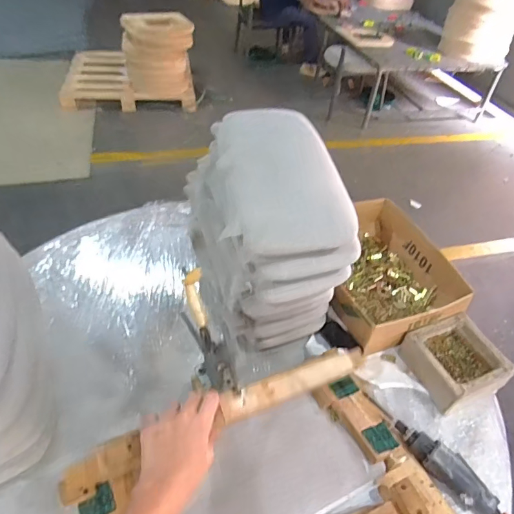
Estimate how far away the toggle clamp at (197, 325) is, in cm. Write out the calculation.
Edge pixels: (185, 269), (218, 391)
Actual size ≈ 20.0 cm
Size in pixels = √((218 − 185)² + (391 − 269)²) = 126 px
Focal length ≈ 420 px
Depth = focal length × actual size / size in pixels = 420 × 20.0 / 126 = 66.7 cm
